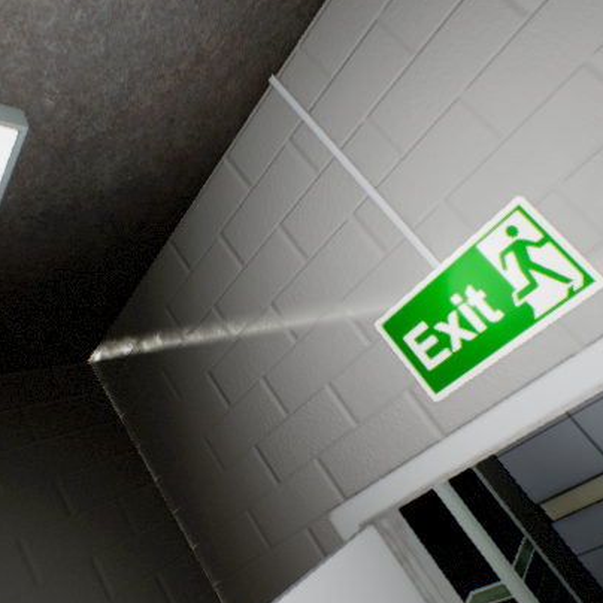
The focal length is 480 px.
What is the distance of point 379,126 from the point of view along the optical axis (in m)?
1.42

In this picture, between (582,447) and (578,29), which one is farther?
(582,447)

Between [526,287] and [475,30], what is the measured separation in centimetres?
64

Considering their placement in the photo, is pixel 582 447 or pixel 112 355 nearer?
pixel 112 355

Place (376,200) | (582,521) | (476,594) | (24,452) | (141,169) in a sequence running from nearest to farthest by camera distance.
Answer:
(376,200), (141,169), (24,452), (476,594), (582,521)

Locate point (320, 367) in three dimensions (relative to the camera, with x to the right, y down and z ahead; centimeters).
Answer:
(5, 22, 153)

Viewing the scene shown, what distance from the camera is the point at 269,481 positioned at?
1656 millimetres

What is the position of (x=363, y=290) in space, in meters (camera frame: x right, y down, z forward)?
(0.18, -0.03, 1.45)

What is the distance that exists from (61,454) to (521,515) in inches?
157

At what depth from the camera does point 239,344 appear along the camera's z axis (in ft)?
5.61

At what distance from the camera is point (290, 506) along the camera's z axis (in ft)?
5.28

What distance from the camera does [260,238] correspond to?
5.40ft

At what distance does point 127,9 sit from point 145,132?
1.11 feet

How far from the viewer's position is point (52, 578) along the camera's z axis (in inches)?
57.7

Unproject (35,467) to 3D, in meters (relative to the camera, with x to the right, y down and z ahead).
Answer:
(-1.02, 0.64, 1.69)

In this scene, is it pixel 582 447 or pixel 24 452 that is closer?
pixel 24 452

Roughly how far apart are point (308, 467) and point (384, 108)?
112 cm

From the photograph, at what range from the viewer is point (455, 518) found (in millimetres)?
3704

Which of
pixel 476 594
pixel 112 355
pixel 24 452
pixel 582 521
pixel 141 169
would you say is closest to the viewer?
pixel 141 169

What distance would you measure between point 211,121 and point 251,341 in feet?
2.38

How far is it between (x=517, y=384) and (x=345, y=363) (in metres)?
0.48

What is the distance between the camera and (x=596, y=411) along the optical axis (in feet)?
13.0

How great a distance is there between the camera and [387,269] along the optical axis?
4.63ft
